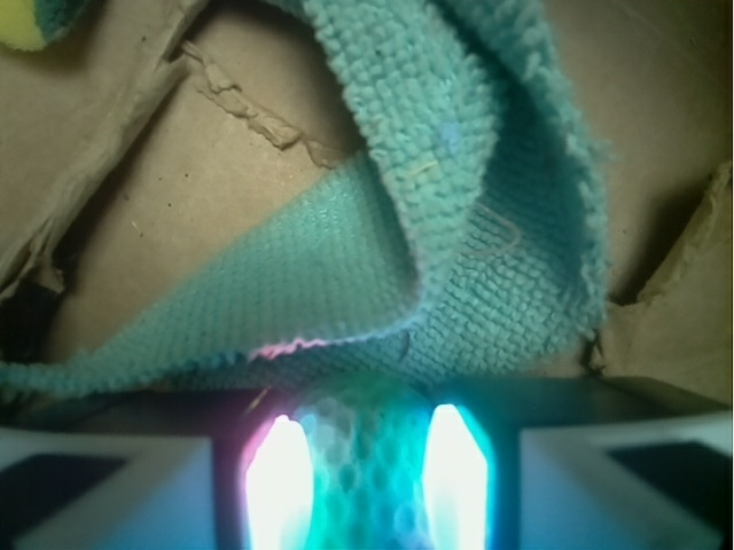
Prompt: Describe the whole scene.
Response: A folded teal cloth with a coarse, looped texture lies on torn brown cardboard. At the bottom, a gripper with brightly lit fingers is next to the cloth, with a bumpy, green-lit surface between the fingers. Part of something yellow and dark green shows in the top left corner.

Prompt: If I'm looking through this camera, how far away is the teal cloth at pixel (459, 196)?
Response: Around 5.4 centimetres

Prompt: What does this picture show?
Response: It shows a close-up of a robot gripper with glowing fingers near a teal cloth on torn cardboard.

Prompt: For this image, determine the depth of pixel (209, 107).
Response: Around 7.8 centimetres

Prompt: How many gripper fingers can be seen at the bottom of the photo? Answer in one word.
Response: Two

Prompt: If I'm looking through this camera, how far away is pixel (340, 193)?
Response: Around 6.9 centimetres

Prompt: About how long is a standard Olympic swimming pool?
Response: An Olympic swimming pool is 50 metres long.

